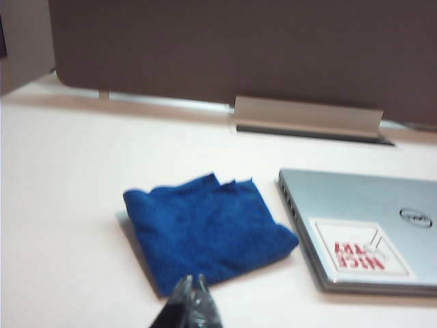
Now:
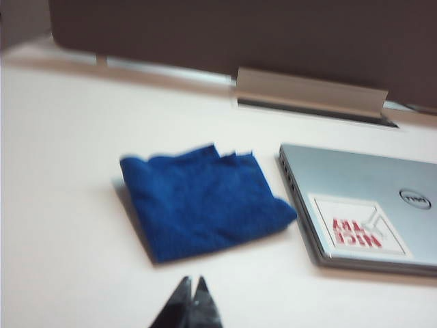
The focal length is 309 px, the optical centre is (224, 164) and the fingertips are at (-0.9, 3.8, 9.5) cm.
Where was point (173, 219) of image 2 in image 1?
[177, 251]
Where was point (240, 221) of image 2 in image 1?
[242, 250]
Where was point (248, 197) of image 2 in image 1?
[249, 225]
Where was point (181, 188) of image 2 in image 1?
[183, 218]
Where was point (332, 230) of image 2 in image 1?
[334, 254]
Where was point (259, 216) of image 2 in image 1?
[261, 244]
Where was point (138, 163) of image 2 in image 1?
[141, 195]
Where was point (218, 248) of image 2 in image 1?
[222, 278]
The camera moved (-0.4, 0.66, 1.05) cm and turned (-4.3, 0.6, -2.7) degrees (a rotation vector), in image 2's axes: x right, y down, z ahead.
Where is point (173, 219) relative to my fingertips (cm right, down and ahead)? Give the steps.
In image 1: (177, 251)
Lens distortion: small
Corrected for the turn = (177, 251) rotated by (4.3, -0.6, 2.7) degrees = (171, 224)
Disparity in y = 224 − 219 = 5 px, too small to triangulate
Estimated depth ≈ 30.5 cm
Right of the camera = (x − centre x) × depth / focal length = (173 − 224) × 30.5 / 309 = -5.0 cm
Down from the camera = (y − centre y) × depth / focal length = (219 − 164) × 30.5 / 309 = 5.4 cm
From the fingertips = (right, down, depth) − fingertips = (-5.0, 5.4, 30.5) − (-0.9, 3.8, 9.5) = (-4.1, 1.6, 21.0) cm
Between the fingers? no
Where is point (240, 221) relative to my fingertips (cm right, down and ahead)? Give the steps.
In image 1: (242, 250)
Lens distortion: small
Corrected for the turn = (242, 250) rotated by (4.3, -0.6, 2.7) degrees = (235, 226)
Disparity in x = 235 − 240 = -5 px, too small to triangulate
Estimated depth ≈ 31.9 cm
Right of the camera = (x − centre x) × depth / focal length = (240 − 224) × 31.9 / 309 = 1.7 cm
Down from the camera = (y − centre y) × depth / focal length = (221 − 164) × 31.9 / 309 = 5.9 cm
From the fingertips = (right, down, depth) − fingertips = (1.7, 5.9, 31.9) − (-0.9, 3.8, 9.5) = (2.6, 2.1, 22.4) cm
Between the fingers? no
